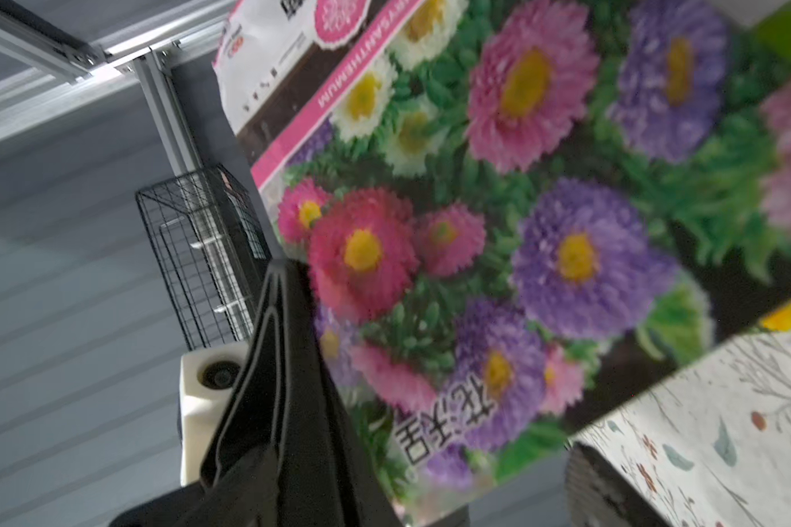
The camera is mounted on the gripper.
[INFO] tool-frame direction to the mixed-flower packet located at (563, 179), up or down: Up.
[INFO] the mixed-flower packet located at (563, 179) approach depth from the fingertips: 0.9 cm.
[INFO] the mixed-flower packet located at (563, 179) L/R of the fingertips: Right.
